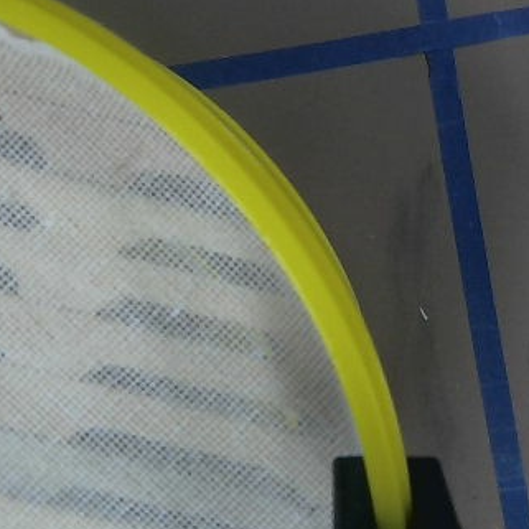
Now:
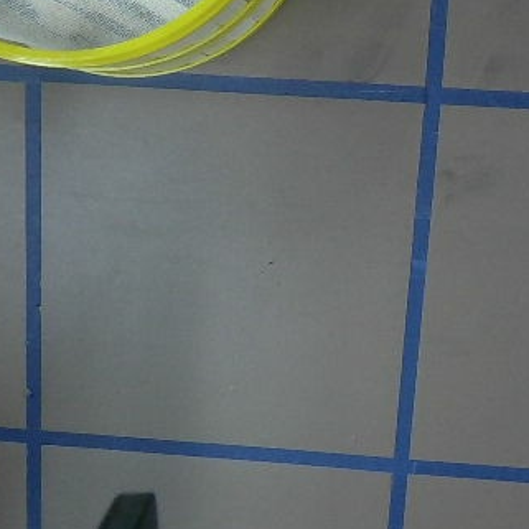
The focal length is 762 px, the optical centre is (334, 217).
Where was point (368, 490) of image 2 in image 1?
out of view
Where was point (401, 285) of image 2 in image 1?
out of view
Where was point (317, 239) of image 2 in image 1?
out of view
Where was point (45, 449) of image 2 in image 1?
out of view
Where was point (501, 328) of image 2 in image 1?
out of view
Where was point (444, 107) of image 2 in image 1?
out of view
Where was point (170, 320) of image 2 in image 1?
out of view
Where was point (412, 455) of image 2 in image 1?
out of view
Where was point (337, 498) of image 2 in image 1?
out of view
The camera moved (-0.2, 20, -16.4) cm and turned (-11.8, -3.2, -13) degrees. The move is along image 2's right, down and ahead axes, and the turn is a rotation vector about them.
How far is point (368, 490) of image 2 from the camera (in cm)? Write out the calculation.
In image 1: out of view, so can't triangulate
Estimated depth ~ 50.1 cm
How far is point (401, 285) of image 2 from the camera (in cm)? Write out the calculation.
In image 1: out of view, so can't triangulate
Estimated depth ~ 47.6 cm
